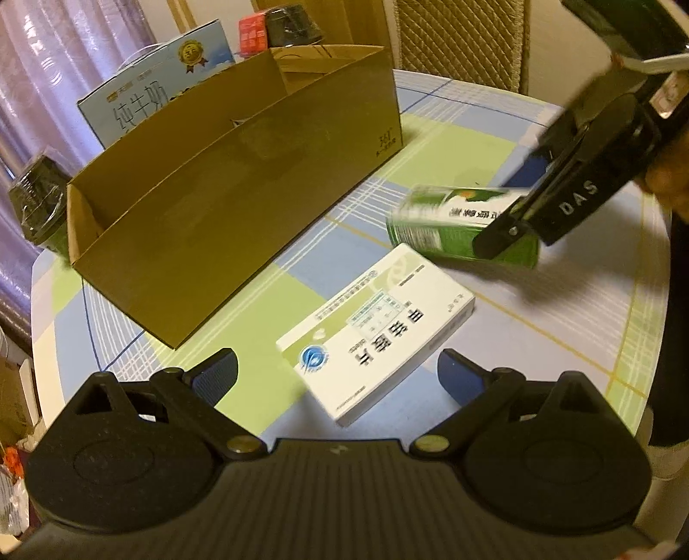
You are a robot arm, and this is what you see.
closer one (the spot at pixel 244,79, the open cardboard box at pixel 241,181): The open cardboard box at pixel 241,181
nearer item, the spot at pixel 132,365 vs the white packet at pixel 379,328: The white packet at pixel 379,328
the spot at pixel 525,212 camera range: 14.8 centimetres
depth gap the spot at pixel 362,258 vs the spot at pixel 413,392: 8.0 centimetres
straight-line distance the white packet at pixel 379,328 to the spot at pixel 132,365: 24.2 centimetres
